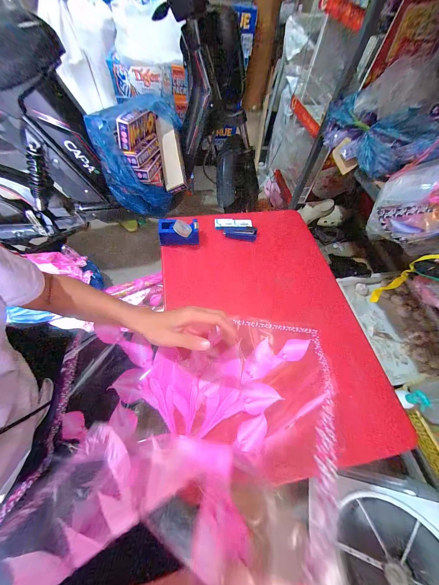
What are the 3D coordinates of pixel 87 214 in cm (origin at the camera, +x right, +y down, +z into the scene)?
(-59.0, -34.5, 91.9)

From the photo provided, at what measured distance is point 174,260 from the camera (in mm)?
562

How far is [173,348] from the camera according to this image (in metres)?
0.424

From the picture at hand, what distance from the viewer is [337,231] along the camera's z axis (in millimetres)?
1077

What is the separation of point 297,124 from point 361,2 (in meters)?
0.413

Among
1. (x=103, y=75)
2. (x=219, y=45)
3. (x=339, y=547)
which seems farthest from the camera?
(x=103, y=75)

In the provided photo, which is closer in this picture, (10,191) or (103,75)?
(10,191)

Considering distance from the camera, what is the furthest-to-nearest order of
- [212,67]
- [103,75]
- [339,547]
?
[103,75]
[212,67]
[339,547]

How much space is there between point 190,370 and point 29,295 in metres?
0.310

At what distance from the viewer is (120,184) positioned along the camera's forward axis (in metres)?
0.817

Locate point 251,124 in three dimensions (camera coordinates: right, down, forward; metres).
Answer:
(0.265, -1.392, 1.754)

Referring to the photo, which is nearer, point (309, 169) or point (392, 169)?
point (392, 169)

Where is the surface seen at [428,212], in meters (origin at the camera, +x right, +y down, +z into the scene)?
(0.549, -0.206, 0.552)

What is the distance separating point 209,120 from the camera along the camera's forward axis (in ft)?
2.954

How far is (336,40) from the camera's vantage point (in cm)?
88.2

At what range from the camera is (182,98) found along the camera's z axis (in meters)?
1.034

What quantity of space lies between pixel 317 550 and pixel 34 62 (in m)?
1.613

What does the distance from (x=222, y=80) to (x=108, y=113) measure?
0.425 meters

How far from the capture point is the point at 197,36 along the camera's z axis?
65.9 cm

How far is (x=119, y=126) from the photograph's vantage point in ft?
2.230

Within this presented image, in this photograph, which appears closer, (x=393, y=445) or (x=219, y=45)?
(x=393, y=445)

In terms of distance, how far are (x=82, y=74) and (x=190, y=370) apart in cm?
172.5

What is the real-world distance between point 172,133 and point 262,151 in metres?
1.096
